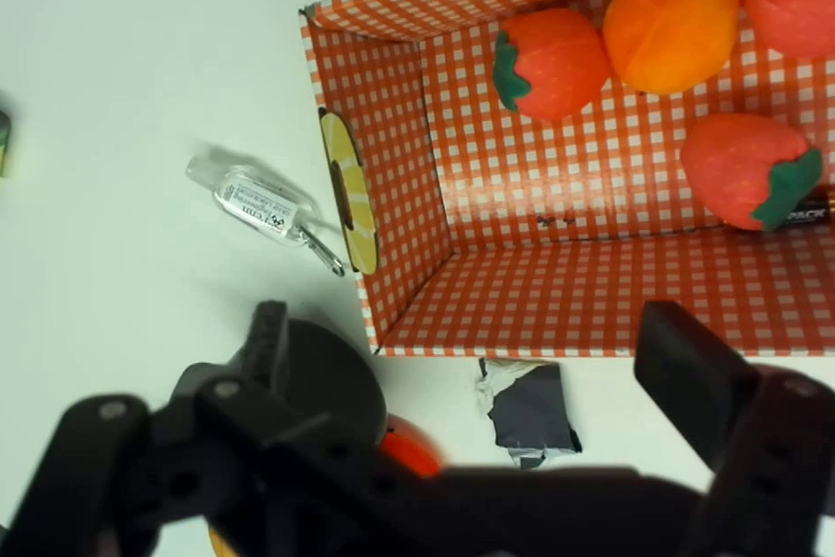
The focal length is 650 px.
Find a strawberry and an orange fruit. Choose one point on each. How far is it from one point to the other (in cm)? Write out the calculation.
Strawberry: at (750, 171), depth ≈ 28.8 cm
Orange fruit: at (672, 27), depth ≈ 28.9 cm
Difference in the image plane ≈ 7.2 cm
Depth difference = 28.9 - 28.8 = 0.1 cm
Total distance = √(difference in the image plane² + depth difference²) = √(7.2² + 0.1²) = 7.2 cm
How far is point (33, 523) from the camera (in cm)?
8.4
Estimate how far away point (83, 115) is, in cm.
52.2
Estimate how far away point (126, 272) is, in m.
0.552
